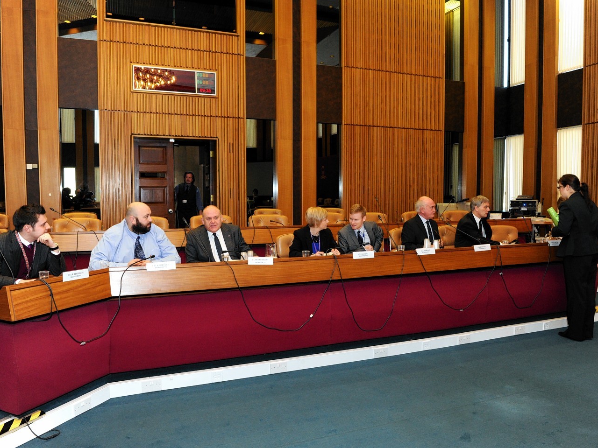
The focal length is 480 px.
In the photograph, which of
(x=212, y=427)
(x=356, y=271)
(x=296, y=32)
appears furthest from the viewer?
(x=296, y=32)

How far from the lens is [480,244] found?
453 centimetres

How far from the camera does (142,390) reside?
3.05m

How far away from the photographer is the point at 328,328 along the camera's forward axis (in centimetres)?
366

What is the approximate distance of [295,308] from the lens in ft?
11.6

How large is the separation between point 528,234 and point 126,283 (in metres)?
6.47

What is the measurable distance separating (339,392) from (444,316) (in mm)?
1458

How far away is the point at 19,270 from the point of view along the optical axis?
3.35 metres

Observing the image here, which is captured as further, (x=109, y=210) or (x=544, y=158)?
(x=544, y=158)

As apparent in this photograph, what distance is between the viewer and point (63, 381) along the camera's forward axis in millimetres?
2726

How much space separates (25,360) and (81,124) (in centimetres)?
1213

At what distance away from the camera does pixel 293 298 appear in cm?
353

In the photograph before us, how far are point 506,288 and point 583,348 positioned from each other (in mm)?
753

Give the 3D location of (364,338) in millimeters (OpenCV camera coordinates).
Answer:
(516, 899, 3806)

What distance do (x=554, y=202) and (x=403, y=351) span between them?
7783mm

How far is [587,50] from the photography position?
8.89 meters

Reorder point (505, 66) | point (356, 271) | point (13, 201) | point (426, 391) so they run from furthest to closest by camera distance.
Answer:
point (505, 66) > point (13, 201) > point (356, 271) > point (426, 391)

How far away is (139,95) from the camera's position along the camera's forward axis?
7.92 m

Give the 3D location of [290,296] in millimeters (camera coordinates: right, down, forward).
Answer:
(-60, 526, 3517)

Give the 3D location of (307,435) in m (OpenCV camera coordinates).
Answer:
(0.04, 1.11, 2.52)

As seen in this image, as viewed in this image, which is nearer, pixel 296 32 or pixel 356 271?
pixel 356 271

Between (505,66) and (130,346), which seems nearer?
(130,346)

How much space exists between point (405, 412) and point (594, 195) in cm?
774
